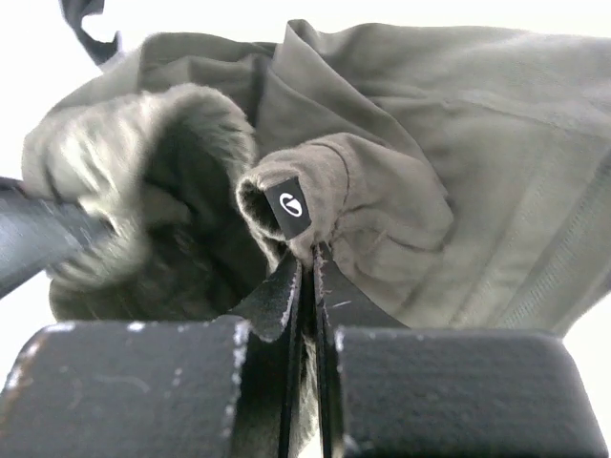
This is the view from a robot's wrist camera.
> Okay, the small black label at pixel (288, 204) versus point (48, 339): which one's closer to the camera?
Point (48, 339)
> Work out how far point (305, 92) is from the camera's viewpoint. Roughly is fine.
224 mm
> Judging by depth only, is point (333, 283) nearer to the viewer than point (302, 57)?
Yes
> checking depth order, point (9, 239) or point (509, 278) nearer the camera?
Point (9, 239)
